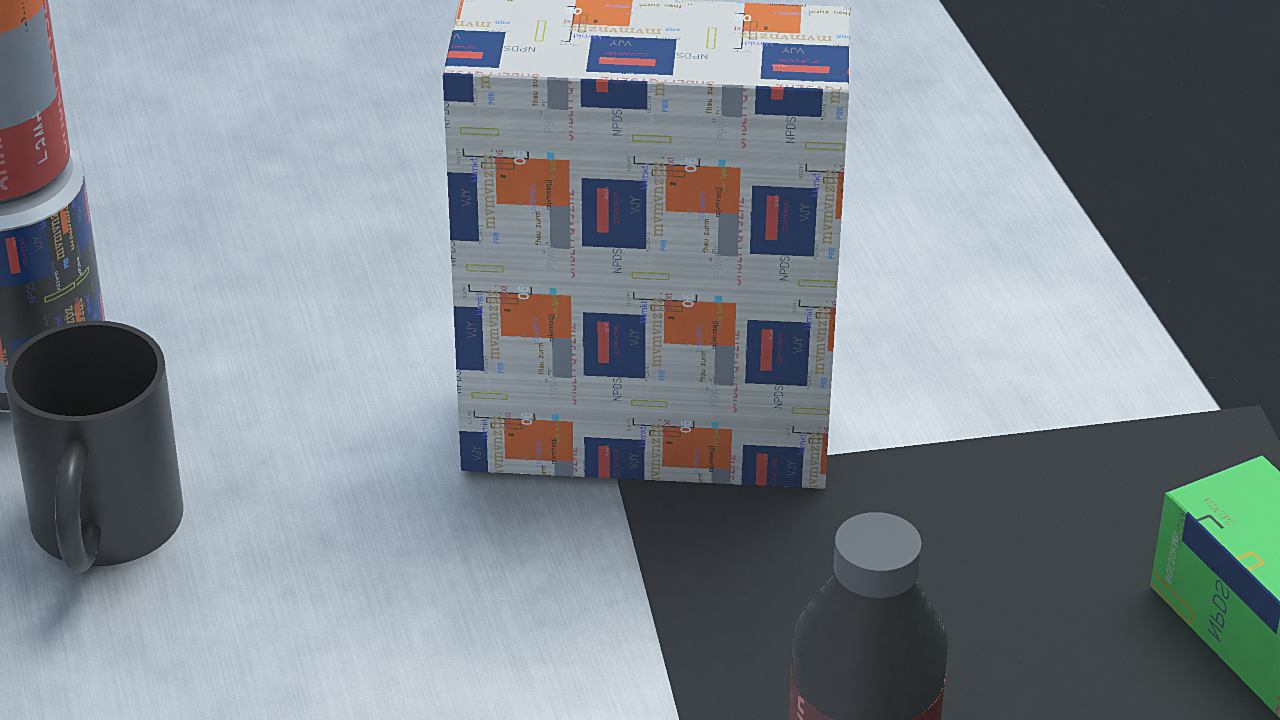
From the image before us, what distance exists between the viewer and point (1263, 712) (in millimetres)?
1156

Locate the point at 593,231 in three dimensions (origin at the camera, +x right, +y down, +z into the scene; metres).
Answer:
(-0.019, -0.053, 1.179)

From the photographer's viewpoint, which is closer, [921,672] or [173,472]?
[921,672]

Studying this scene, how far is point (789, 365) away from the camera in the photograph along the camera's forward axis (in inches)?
47.88

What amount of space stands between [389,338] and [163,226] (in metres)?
0.15

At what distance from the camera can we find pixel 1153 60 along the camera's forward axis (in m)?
3.09

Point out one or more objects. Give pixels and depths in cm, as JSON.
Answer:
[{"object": "bottle", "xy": [870, 632], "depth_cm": 100.5}, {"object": "box", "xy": [646, 236], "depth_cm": 117.8}]

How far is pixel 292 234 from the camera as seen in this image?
140.5 centimetres

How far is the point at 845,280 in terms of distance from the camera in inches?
54.25

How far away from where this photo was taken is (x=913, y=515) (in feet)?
4.09

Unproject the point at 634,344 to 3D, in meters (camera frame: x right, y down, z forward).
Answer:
(-0.002, -0.007, 1.215)

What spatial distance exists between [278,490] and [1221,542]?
0.41m

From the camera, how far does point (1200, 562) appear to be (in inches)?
46.08

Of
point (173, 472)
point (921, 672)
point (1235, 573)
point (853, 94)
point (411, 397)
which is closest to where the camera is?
point (921, 672)

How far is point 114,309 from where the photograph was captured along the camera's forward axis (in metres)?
1.36

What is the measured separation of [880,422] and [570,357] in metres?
0.16

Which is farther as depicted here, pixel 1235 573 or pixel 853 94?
pixel 853 94

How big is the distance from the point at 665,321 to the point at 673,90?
11.6 cm
